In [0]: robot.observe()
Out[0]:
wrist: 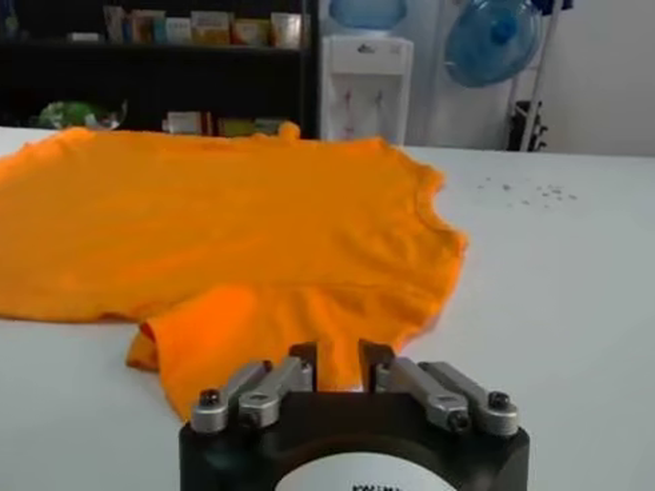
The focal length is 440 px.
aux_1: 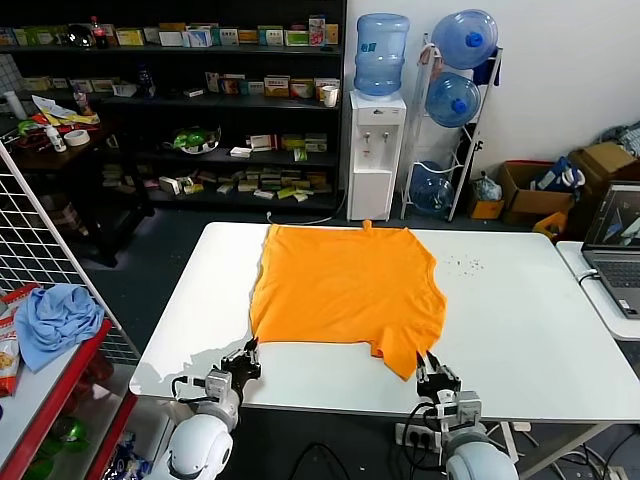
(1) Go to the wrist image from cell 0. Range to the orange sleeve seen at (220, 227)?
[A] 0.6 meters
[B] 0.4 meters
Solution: [B] 0.4 meters
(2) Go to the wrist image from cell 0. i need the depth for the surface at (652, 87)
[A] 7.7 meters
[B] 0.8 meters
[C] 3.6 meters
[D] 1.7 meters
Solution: [D] 1.7 meters
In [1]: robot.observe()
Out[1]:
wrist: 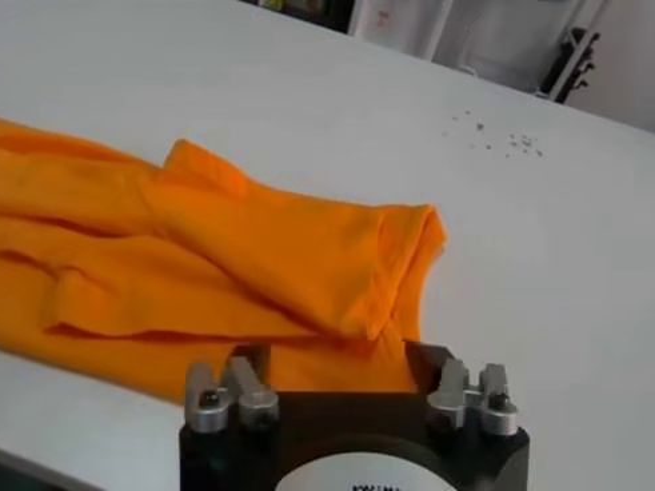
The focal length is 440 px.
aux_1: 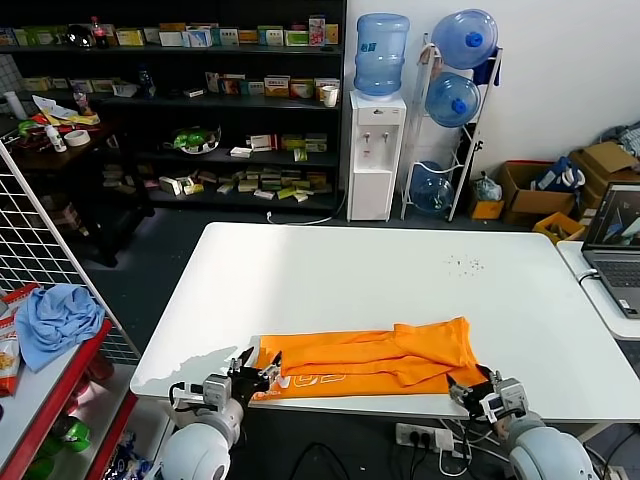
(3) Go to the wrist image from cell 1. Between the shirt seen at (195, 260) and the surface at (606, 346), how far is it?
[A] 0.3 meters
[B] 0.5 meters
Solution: [A] 0.3 meters
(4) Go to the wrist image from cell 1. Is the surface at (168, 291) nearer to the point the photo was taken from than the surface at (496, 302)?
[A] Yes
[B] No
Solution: [A] Yes
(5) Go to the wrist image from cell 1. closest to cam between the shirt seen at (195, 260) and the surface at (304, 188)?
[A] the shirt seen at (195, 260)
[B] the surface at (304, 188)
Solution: [A] the shirt seen at (195, 260)
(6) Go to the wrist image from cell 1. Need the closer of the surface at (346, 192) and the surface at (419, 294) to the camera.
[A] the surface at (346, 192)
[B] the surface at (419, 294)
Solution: [B] the surface at (419, 294)
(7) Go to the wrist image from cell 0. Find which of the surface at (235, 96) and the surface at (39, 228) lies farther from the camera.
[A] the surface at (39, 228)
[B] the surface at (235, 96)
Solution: [B] the surface at (235, 96)
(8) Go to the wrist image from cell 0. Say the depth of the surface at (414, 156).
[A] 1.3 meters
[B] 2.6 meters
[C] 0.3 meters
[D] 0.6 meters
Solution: [D] 0.6 meters
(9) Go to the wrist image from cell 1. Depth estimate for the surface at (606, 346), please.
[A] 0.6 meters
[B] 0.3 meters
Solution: [B] 0.3 meters
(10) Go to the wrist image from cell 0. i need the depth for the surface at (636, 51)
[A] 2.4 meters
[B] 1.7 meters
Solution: [B] 1.7 meters
